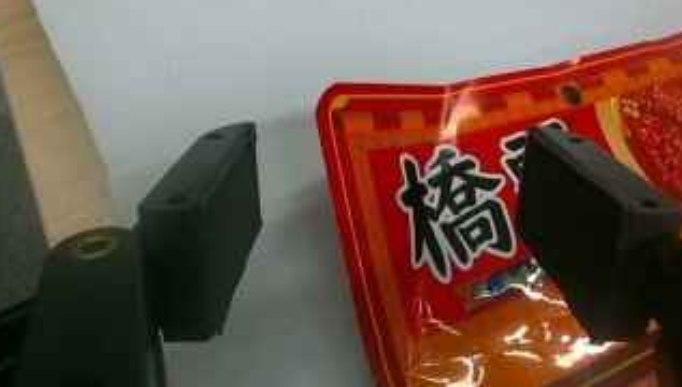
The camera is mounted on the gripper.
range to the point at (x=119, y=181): 0.121 metres
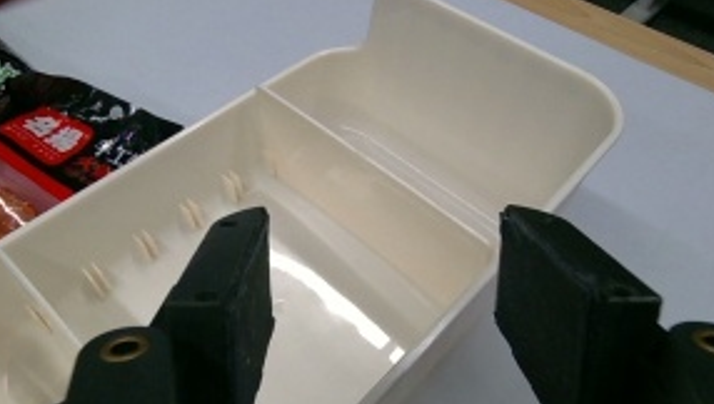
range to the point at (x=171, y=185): 0.236 metres
